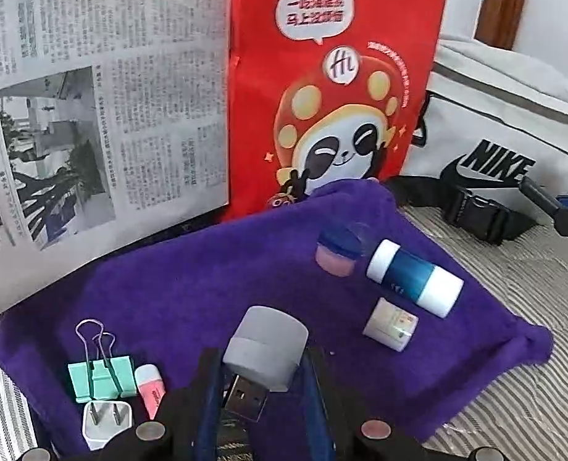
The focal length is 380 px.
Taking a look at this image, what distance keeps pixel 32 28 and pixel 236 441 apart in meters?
0.26

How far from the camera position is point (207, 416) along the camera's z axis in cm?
8.3

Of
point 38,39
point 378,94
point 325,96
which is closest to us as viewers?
point 38,39

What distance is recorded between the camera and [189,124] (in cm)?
24.9

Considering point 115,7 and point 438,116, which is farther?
point 438,116

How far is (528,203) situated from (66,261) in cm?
50.4

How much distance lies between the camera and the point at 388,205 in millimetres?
350

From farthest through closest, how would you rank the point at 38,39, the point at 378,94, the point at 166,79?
the point at 378,94 → the point at 166,79 → the point at 38,39

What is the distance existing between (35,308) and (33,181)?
8.7cm

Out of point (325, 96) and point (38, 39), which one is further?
point (325, 96)

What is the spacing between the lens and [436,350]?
0.26 m

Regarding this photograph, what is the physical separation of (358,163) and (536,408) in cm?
28.2

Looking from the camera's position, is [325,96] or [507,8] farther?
[507,8]

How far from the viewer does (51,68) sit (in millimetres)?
173

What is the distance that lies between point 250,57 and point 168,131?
0.255 feet

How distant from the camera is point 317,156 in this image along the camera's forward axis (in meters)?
0.33

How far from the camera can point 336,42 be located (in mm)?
278

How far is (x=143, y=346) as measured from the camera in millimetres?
238

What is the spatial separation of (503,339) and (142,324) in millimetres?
272

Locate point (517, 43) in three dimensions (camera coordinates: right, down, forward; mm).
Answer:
(430, -351, 539)

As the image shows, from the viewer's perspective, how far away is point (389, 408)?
0.23 metres

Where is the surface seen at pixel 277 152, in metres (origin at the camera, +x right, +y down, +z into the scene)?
(-0.005, -0.064, 0.306)

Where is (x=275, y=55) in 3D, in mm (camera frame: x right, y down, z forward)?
(-5, -128, 256)
